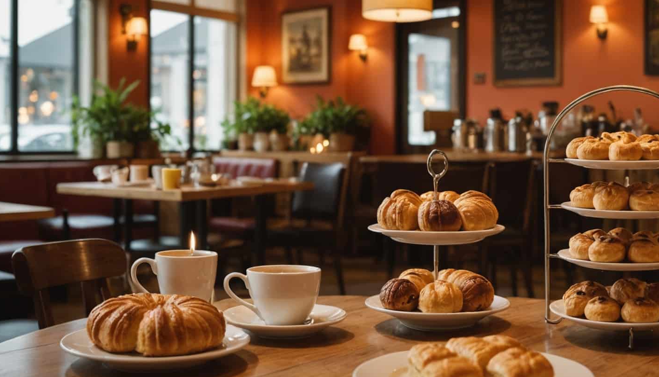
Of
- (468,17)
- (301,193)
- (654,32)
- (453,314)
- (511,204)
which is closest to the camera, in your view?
(453,314)

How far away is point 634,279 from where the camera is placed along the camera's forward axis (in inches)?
49.7

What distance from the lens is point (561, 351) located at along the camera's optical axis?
1.19 m

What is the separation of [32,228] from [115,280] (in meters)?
0.86

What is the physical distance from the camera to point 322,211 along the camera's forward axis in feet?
16.3

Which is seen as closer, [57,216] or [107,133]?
[57,216]

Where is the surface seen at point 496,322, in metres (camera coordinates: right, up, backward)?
(0.30, -0.24, -1.38)

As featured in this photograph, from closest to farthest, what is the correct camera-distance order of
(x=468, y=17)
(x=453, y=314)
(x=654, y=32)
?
(x=453, y=314)
(x=654, y=32)
(x=468, y=17)

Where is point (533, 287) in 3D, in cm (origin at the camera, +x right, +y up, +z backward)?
(145, -70, -535)

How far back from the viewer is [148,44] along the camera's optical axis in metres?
8.08

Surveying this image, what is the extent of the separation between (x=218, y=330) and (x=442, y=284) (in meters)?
0.38

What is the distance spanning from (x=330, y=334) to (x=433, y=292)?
0.19 metres

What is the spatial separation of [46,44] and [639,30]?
220 inches

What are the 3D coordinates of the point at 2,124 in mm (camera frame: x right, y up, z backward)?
(-3067, 606, -7231)

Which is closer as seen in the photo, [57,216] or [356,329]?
[356,329]

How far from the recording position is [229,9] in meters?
8.92

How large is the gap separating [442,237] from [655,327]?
363mm

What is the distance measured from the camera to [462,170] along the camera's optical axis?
4.14m

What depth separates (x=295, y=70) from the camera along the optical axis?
28.6ft

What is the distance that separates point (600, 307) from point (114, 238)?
485cm

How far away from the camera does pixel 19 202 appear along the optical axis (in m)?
5.66

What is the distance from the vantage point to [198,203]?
4483 millimetres

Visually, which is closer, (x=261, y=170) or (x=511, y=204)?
(x=511, y=204)
